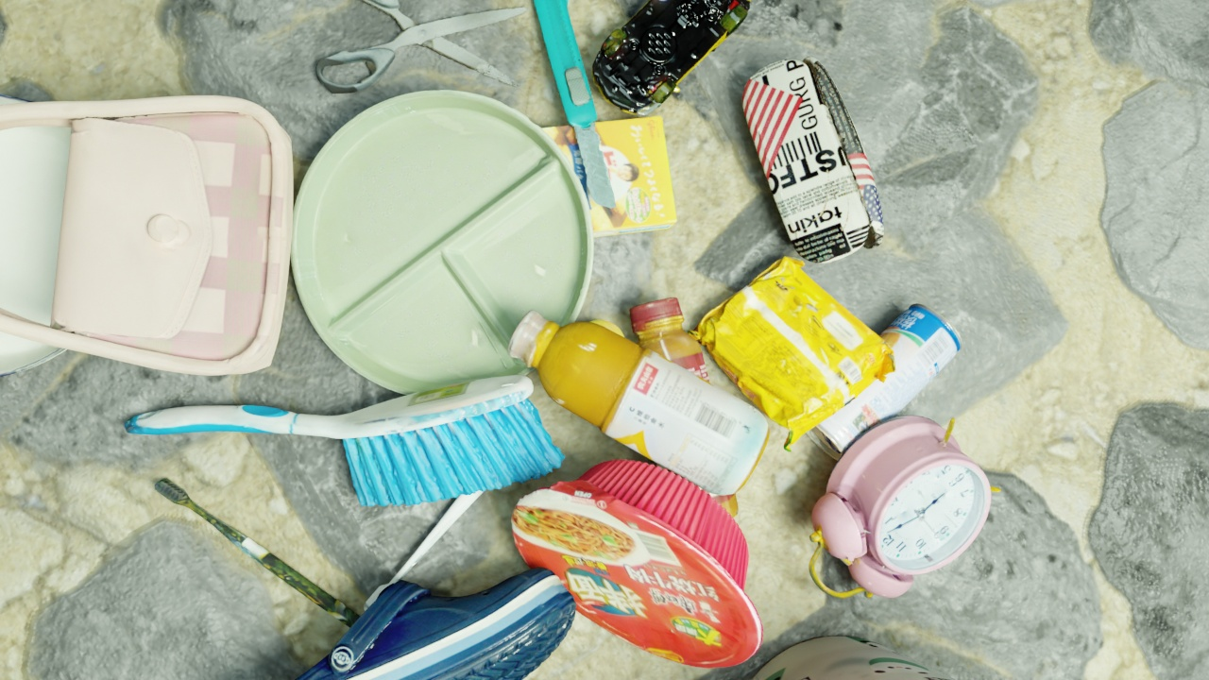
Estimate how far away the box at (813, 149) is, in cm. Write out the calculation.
Opposite edges: (776, 61), (848, 255)
True size across the view ≈ 16.6 cm
Size in the image = √((848 - 776)² + (255 - 61)²) = 207 px
Focal length ≈ 870 px
Distance = focal length · true size / size in the image = 870 · 16.6 / 207 = 69.8 cm
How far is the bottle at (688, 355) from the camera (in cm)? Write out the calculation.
Opposite edges: (634, 306), (736, 514)
True size across the view ≈ 18.0 cm
Size in the image = √((736 - 634)² + (514 - 306)²) = 232 px
Distance = focal length · true size / size in the image = 870 · 18.0 / 232 = 67.5 cm
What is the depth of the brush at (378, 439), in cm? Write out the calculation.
Opposite edges: (125, 431), (531, 392)
True size across the view ≈ 30.1 cm
Size in the image = √((531 - 125)² + (431 - 392)²) = 408 px
Distance = focal length · true size / size in the image = 870 · 30.1 / 408 = 64.2 cm
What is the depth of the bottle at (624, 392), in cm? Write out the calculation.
Opposite edges: (516, 326), (757, 464)
True size across the view ≈ 19.5 cm
Size in the image = √((757 - 516)² + (464 - 326)²) = 278 px
Distance = focal length · true size / size in the image = 870 · 19.5 / 278 = 61.0 cm
